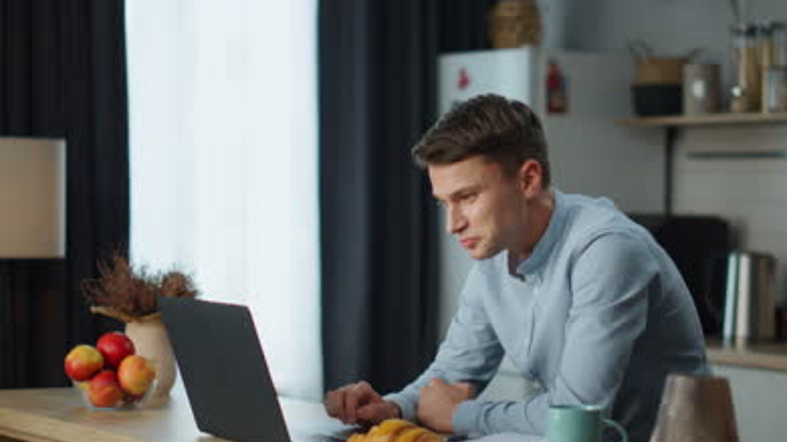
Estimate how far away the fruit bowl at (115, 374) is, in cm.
310.5
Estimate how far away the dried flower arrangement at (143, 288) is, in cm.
331.1
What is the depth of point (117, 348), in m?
3.178
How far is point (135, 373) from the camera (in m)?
3.104
